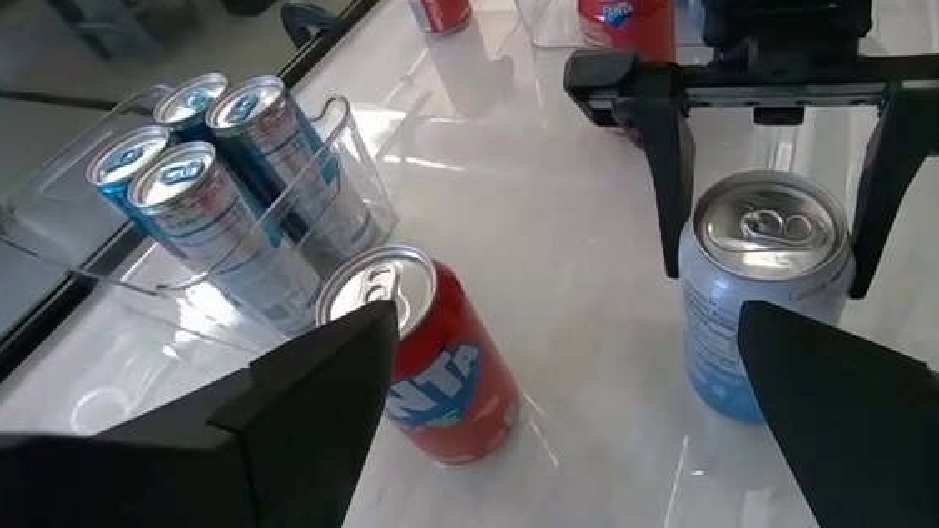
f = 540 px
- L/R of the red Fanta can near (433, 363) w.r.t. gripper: left
